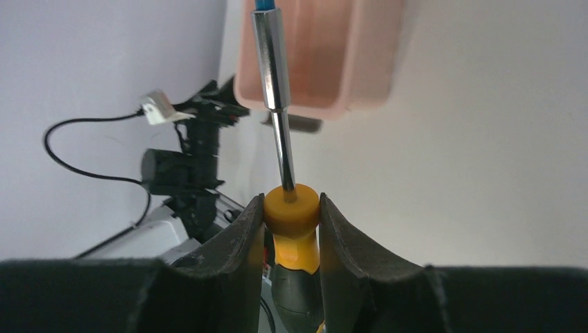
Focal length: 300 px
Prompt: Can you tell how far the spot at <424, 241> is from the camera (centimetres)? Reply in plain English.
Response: The photo places the spot at <424, 241> at a depth of 42.6 cm.

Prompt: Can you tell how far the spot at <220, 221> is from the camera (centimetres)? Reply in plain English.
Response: The photo places the spot at <220, 221> at a depth of 68.8 cm.

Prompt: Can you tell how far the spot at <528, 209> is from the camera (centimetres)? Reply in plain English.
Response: The photo places the spot at <528, 209> at a depth of 34.1 cm.

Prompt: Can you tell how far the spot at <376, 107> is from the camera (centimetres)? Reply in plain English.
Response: The photo places the spot at <376, 107> at a depth of 45.3 cm.

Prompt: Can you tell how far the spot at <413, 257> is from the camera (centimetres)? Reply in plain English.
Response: The photo places the spot at <413, 257> at a depth of 43.8 cm.

